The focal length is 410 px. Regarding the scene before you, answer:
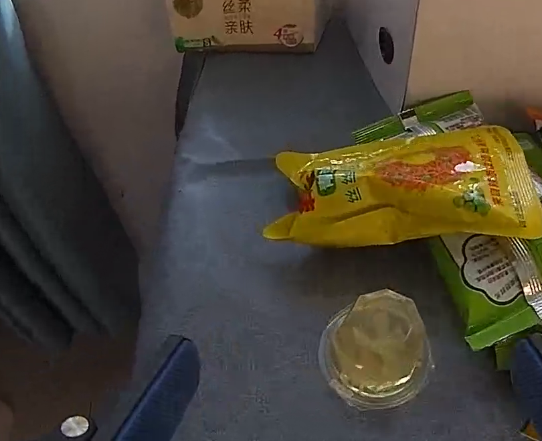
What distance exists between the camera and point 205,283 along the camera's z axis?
0.626 ft

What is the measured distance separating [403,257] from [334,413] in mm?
81

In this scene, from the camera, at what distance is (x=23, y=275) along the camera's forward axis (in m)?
0.531

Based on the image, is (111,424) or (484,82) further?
(484,82)

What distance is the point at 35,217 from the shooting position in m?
0.473

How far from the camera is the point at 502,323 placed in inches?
5.34

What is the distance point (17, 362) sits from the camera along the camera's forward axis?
2.670ft

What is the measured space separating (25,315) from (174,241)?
502mm

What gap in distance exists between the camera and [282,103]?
283 millimetres

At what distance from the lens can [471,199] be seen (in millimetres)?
145

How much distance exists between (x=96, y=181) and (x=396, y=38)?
518 millimetres

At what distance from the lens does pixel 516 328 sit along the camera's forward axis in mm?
131

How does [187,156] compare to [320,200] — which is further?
[187,156]

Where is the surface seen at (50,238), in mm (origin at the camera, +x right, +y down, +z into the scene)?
(-302, 23, 500)

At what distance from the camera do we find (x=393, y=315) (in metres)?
0.139

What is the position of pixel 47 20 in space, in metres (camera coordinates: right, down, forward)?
(-0.291, -0.240, 0.414)

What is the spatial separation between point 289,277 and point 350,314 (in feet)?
0.166

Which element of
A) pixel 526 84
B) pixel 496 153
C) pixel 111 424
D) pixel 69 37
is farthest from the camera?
pixel 69 37

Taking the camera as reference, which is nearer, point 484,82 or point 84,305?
point 484,82

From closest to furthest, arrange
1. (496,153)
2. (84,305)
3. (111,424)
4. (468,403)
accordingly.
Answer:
1. (111,424)
2. (468,403)
3. (496,153)
4. (84,305)

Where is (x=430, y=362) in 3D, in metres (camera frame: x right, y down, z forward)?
(0.063, 0.058, 0.151)

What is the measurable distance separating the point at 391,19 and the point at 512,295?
18.9 cm

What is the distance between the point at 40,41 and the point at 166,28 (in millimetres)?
179
